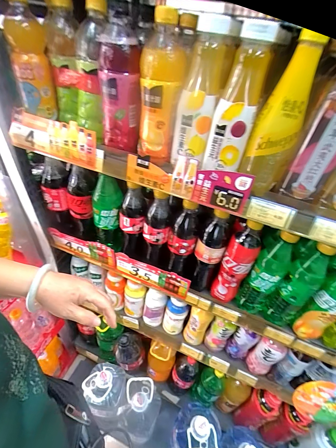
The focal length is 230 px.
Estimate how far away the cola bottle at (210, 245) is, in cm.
50.9
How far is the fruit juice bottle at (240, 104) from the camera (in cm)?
32.4
